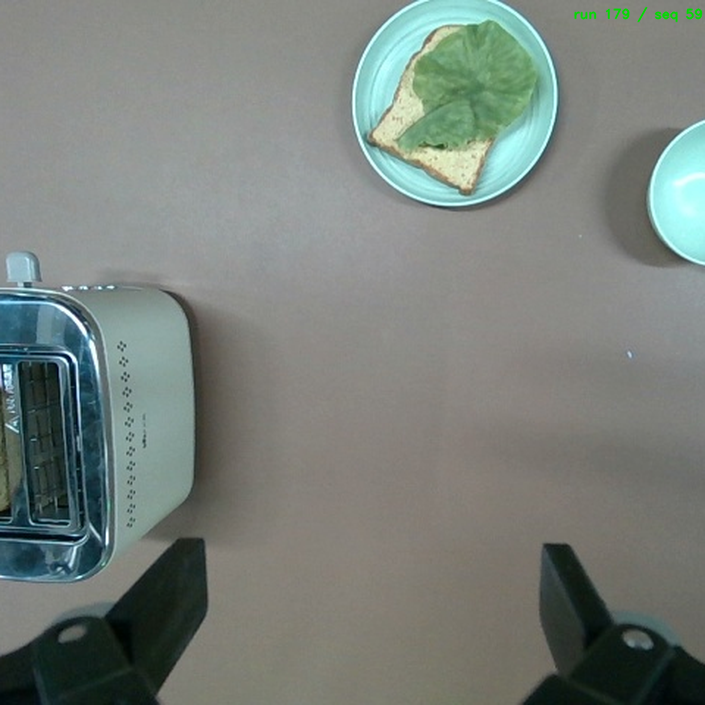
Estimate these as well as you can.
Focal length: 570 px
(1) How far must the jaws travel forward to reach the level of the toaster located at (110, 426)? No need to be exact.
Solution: 0.31 m
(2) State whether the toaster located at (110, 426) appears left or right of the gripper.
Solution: Left
